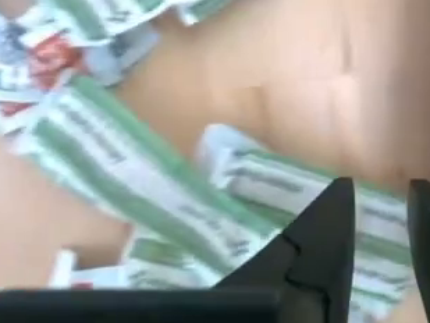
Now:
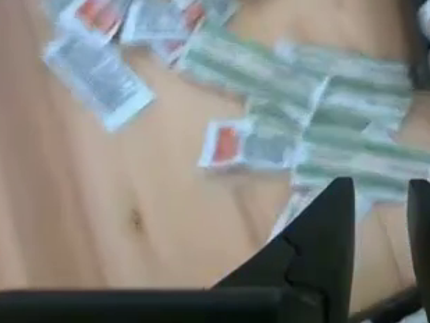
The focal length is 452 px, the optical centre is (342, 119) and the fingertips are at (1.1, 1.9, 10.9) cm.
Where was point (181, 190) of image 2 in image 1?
out of view
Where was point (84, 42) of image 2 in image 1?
out of view
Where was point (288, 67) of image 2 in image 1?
[214, 194]
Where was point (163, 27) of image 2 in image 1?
out of view
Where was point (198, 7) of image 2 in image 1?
[67, 45]
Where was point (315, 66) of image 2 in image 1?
[263, 195]
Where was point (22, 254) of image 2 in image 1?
out of view
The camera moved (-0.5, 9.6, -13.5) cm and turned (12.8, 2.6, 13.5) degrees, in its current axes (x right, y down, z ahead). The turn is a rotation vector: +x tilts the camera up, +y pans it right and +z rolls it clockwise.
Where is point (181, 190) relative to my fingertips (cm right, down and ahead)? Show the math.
Same point in image 1: out of view, so can't triangulate
Depth by eye ≈ 25.0 cm
Right of the camera = (x - centre x) · depth / focal length = (181 - 342) · 25.0 / 452 = -8.9 cm
Down from the camera = (y - centre y) · depth / focal length = (190 - 119) · 25.0 / 452 = 3.9 cm
Offset = (right, down, depth) - fingertips = (-8.9, 3.9, 25.0) - (1.1, 1.9, 10.9) = (-10.0, 2.0, 14.1) cm
Between the fingers? no
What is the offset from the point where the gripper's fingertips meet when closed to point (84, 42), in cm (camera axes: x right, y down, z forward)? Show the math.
Same point in image 1: out of view, so can't triangulate
Depth by eye ≈ 25.9 cm
Right of the camera ≈ -15.0 cm
Down from the camera ≈ -4.5 cm
Offset = (right, down, depth) - fingertips = (-15.0, -4.5, 25.9) - (1.1, 1.9, 10.9) = (-16.1, -6.4, 15.0) cm
Between the fingers? no
